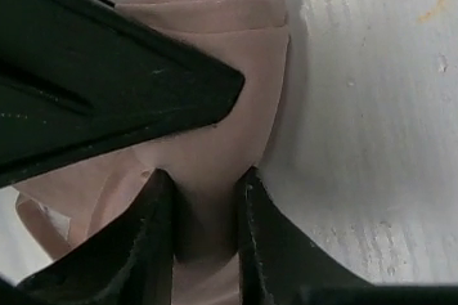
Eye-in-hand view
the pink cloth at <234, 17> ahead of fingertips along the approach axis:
2.3 cm.
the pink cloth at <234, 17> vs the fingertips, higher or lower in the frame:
Higher.
